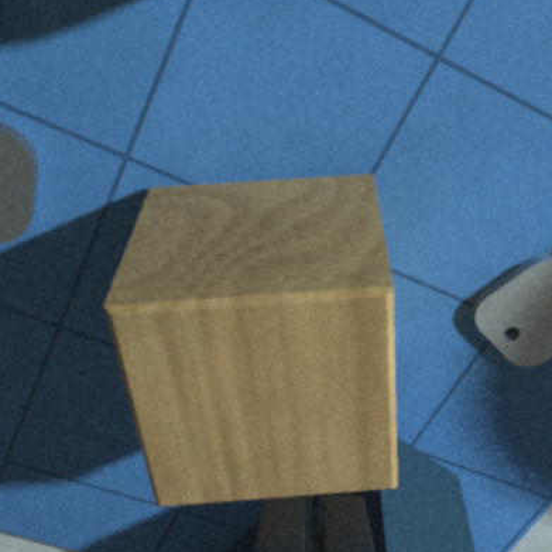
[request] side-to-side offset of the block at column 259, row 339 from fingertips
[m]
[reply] 0.009 left
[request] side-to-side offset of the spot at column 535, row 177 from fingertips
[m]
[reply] 0.047 right
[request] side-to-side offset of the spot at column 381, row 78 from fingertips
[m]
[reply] 0.014 right
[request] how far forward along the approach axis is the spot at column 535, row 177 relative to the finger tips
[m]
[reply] 0.067
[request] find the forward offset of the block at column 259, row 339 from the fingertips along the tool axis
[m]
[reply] 0.020
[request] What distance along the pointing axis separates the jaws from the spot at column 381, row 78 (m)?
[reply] 0.067
